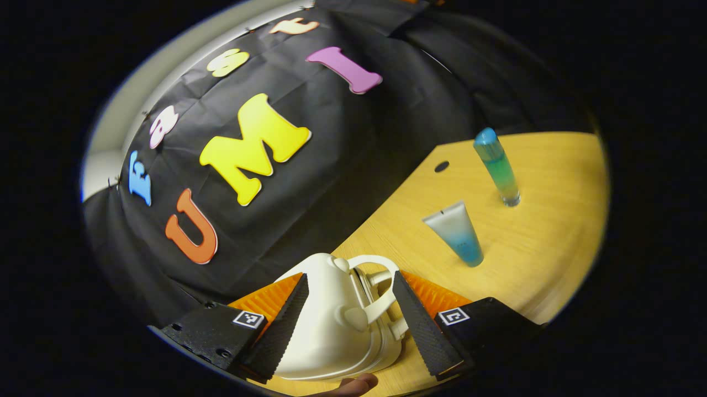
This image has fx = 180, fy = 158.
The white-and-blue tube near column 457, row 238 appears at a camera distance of 0.17 m.
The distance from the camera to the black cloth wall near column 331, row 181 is 0.55 m.
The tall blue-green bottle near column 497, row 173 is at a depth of 0.19 m.
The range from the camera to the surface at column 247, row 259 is 0.53 m.
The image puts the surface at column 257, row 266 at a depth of 0.54 m.
